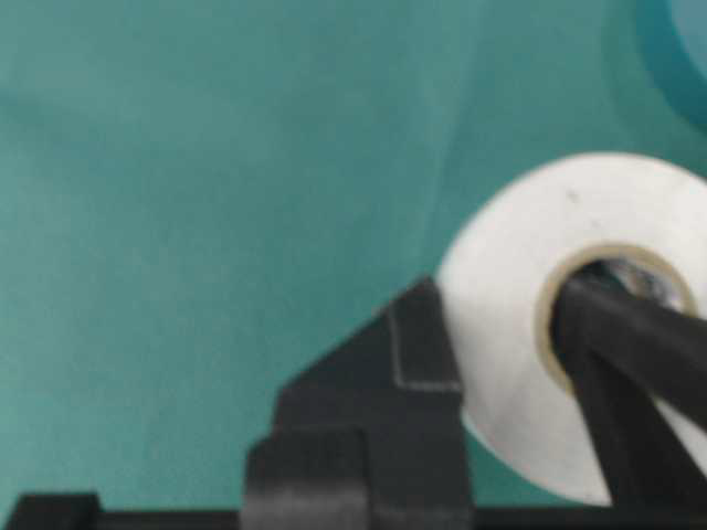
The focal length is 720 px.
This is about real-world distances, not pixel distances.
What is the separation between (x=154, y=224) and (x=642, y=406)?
0.389 ft

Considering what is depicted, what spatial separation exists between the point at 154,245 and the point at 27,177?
1.43 inches

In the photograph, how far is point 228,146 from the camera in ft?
0.594

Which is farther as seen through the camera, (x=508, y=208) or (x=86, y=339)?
(x=86, y=339)

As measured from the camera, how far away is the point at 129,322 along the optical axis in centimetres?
17.7

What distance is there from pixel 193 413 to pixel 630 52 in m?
0.143

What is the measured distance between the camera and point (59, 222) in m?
0.179

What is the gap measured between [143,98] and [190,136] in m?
0.015

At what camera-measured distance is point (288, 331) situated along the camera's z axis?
6.99 inches

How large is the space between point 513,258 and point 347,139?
6.5 centimetres

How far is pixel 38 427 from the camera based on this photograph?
0.174 m

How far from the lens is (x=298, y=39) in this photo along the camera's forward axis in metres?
0.183

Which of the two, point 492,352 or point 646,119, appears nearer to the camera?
point 492,352

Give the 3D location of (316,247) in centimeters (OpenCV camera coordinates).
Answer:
(-0.8, -0.7, 17.9)

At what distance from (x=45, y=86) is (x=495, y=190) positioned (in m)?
0.116

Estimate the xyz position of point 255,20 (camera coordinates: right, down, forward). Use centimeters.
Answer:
(-2.4, -6.5, 18.3)

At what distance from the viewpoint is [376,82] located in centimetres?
18.3

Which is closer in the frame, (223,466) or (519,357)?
(519,357)

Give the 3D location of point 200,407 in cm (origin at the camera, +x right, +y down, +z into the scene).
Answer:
(-3.6, 3.2, 17.5)

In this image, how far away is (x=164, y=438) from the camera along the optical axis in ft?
0.573

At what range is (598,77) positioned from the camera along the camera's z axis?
184 millimetres
